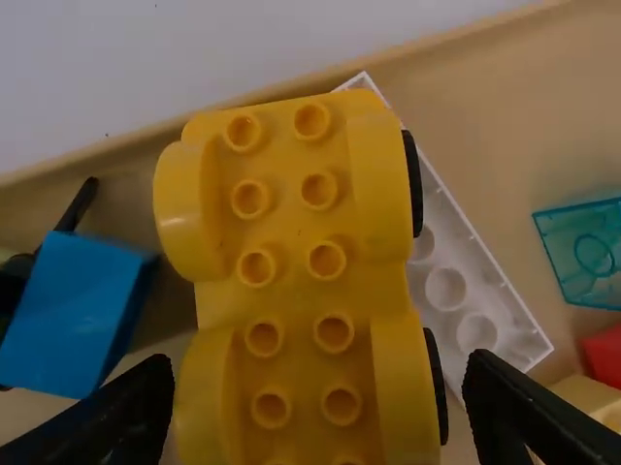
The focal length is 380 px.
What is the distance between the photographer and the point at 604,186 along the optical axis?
131mm

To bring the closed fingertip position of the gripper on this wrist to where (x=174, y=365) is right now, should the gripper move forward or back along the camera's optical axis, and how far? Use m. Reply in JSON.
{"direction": "forward", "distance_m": 0.018}

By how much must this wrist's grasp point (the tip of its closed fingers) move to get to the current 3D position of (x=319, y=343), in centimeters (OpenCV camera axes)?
(0.0, -1.3, -1.8)

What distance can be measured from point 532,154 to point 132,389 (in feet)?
0.45

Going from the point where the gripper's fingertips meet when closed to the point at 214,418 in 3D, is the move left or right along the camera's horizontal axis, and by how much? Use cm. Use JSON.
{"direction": "left", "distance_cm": 2.0}

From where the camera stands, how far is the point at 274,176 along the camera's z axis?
0.08 m

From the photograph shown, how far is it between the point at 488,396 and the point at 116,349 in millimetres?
87

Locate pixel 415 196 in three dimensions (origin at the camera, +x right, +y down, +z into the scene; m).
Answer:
(0.021, -0.009, 0.084)

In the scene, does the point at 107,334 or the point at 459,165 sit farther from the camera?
the point at 459,165

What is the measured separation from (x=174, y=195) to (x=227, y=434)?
4.6 centimetres

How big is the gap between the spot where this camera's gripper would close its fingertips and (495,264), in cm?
6.0

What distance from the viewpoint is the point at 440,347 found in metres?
0.11

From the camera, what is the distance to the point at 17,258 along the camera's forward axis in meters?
0.09

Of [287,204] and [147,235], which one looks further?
[147,235]

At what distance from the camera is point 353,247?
7.9 centimetres

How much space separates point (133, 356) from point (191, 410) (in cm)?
5.2

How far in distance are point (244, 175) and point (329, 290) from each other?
0.03 meters

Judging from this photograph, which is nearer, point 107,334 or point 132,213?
point 107,334

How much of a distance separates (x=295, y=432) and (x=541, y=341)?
0.262ft

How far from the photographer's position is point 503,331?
11.2cm

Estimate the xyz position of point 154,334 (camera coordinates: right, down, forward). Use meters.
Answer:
(-0.049, 0.030, 0.113)

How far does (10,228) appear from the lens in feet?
0.36

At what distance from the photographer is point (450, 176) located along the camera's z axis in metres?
0.13

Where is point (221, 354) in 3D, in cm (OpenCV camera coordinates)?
(-1.9, 2.3, 7.4)

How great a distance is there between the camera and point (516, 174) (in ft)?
0.42
